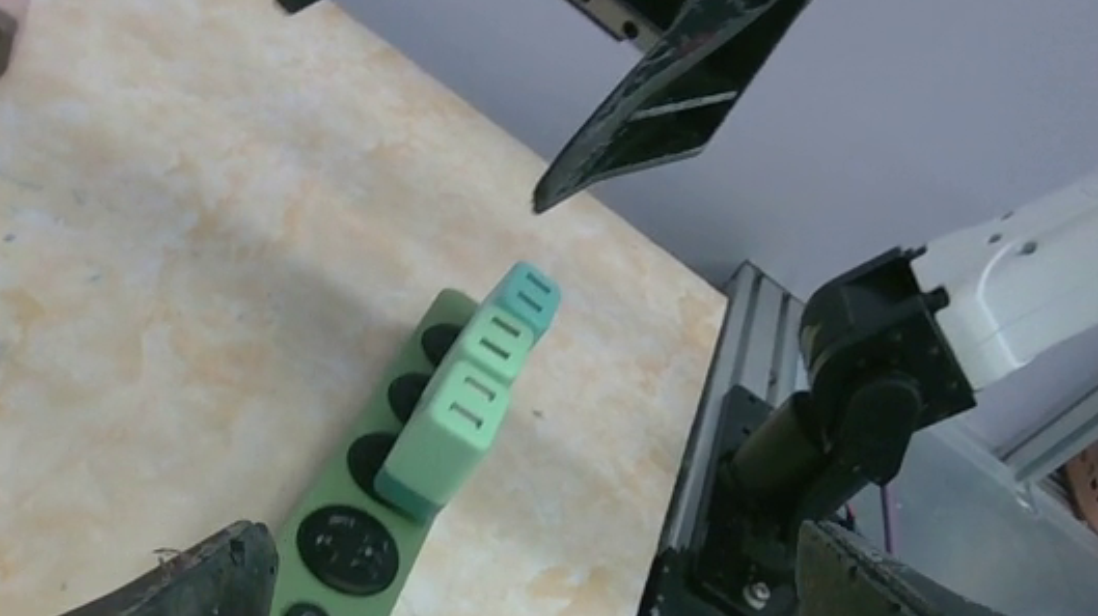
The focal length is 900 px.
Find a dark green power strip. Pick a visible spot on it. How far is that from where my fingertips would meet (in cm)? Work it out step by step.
Where the fingertips would meet: at (531, 541), depth ≈ 14.9 cm
Dark green power strip: at (349, 540), depth ≈ 30.7 cm
Forward = object depth - fingertip depth = 30.7 - 14.9 = 15.8 cm
Right of the fingertips ≈ -6.2 cm
Down from the fingertips ≈ 2.0 cm
Total distance = sqrt(forward^2 + right^2 + down^2) = sqrt(15.8^2 + (-6.2)^2 + 2.0^2) = 17.1 cm
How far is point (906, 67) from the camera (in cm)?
66.2
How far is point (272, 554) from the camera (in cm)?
15.1
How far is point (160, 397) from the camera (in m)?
0.344
